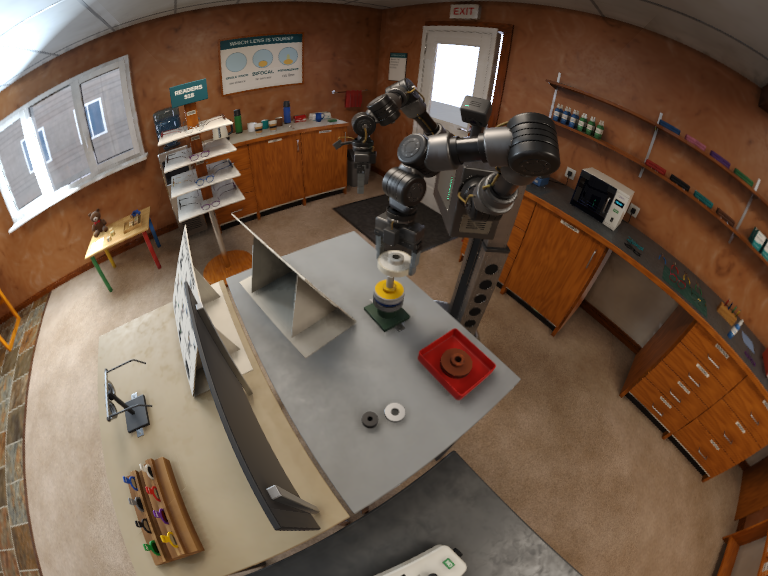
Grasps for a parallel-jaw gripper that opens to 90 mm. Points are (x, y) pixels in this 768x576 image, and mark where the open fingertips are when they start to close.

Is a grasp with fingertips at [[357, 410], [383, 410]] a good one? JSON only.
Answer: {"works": false, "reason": "slips"}

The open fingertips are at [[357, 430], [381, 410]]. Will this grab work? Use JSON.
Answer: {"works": true}

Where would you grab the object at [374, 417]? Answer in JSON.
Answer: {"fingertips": [[356, 420], [383, 421]]}

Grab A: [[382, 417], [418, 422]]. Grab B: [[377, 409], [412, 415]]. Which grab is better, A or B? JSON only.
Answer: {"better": "B", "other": "slips"}

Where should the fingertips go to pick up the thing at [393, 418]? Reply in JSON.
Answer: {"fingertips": [[379, 409], [409, 416]]}

